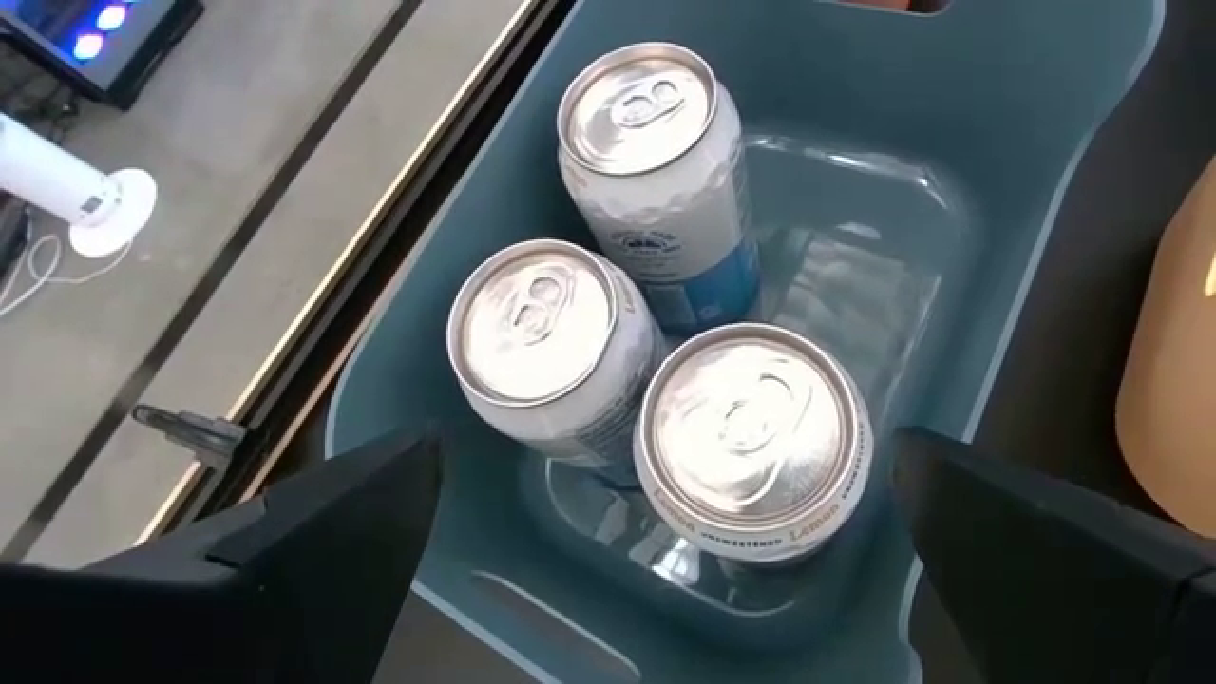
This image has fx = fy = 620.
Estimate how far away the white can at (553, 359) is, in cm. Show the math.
Actual span ≈ 5.9 cm
Edge pixels: (524, 441), (592, 253)
Apparent span = √((592 - 524)² + (441 - 253)²) = 200 px
Distance from the camera = focal length · actual span / apparent span = 620 · 5.9 / 200 = 18.3 cm
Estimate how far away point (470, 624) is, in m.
0.160
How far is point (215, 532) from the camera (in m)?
0.065
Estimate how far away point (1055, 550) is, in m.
0.072
